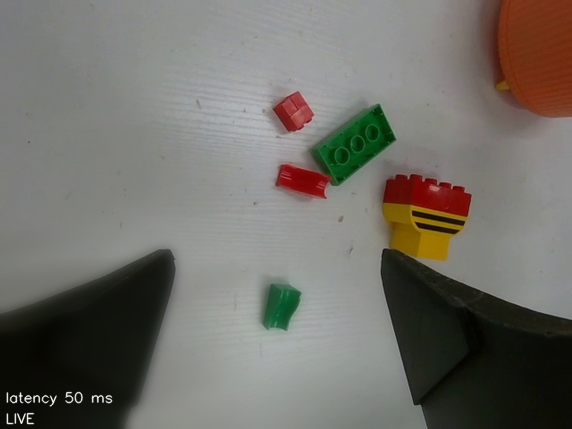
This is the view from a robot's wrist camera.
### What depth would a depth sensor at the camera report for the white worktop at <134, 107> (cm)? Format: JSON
{"answer_cm": 20.5}

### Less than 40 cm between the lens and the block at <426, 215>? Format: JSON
{"answer": true}

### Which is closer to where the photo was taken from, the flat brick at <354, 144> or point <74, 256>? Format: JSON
{"answer": "point <74, 256>"}

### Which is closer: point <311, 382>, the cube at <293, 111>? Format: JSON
{"answer": "cube at <293, 111>"}

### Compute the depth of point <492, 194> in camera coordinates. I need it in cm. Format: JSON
{"answer_cm": 34.2}

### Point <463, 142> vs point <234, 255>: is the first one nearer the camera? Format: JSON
{"answer": false}

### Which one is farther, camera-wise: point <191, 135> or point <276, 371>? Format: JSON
{"answer": "point <276, 371>"}

